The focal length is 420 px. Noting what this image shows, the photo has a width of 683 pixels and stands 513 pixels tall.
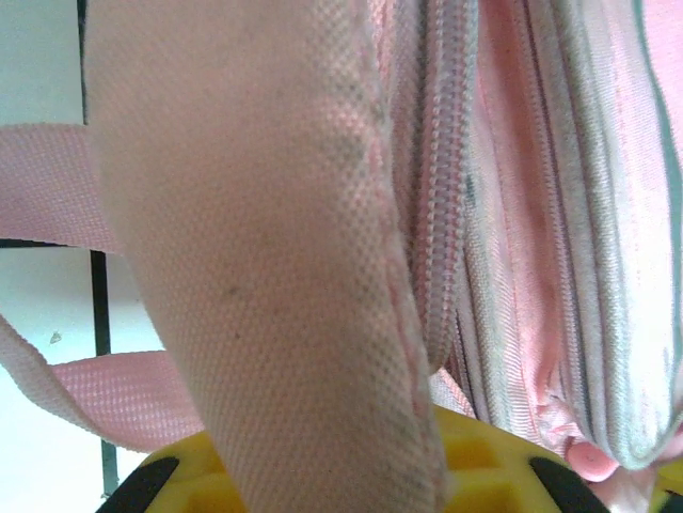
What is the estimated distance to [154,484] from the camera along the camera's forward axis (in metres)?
0.058

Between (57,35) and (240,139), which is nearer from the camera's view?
(240,139)

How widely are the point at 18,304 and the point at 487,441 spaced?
0.121 m

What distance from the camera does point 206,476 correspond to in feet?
0.196

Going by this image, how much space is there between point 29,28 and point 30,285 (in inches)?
2.72

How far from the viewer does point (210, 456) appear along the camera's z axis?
6.4 centimetres

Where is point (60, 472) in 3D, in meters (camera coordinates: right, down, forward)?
(-0.080, 0.061, 0.119)

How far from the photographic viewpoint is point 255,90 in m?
0.060

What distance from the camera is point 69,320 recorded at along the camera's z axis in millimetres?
119

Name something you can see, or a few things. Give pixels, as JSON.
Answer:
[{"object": "wide pink mesh strap", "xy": [267, 267]}]

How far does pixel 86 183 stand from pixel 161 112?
0.192 feet

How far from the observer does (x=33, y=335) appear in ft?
0.378

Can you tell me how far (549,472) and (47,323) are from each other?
12.6 cm

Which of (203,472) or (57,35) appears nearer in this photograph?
(203,472)

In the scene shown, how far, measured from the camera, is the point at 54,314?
11.7 cm

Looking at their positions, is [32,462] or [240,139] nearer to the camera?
[240,139]

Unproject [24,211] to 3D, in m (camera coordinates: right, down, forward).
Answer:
(-0.080, -0.012, 0.106)

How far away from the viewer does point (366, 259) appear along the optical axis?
0.190ft
